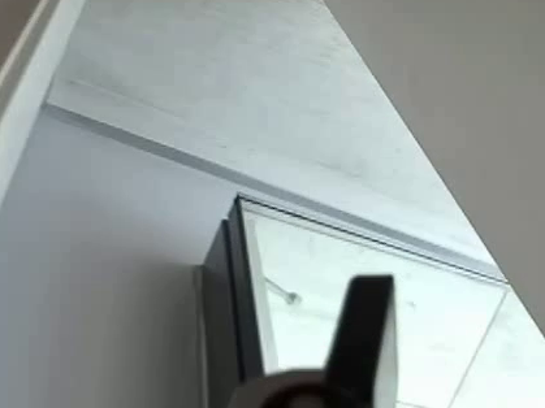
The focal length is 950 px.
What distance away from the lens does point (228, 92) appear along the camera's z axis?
3.640ft

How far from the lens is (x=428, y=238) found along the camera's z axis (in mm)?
1227

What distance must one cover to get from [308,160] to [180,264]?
0.383 m

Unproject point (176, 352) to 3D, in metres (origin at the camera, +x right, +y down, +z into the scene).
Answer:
(-0.063, 0.103, 0.684)

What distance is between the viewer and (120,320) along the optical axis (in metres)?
0.691

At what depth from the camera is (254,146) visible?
113.9 cm

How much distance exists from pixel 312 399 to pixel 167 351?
573 mm

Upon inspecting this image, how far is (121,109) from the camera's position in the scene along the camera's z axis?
1108 millimetres

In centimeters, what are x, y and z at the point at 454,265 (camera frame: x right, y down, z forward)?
(23.6, 8.1, 122.9)

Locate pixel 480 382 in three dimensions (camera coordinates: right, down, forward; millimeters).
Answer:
(294, 256, 1331)

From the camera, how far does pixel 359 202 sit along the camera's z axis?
119.3 centimetres

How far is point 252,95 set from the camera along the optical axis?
1.115 meters

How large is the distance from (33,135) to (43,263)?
0.729 feet

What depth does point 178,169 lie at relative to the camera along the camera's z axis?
98.8 cm

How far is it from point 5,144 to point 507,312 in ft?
3.029

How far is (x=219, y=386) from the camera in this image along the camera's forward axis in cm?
61.4

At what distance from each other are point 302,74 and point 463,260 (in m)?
0.331

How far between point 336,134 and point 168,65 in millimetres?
207
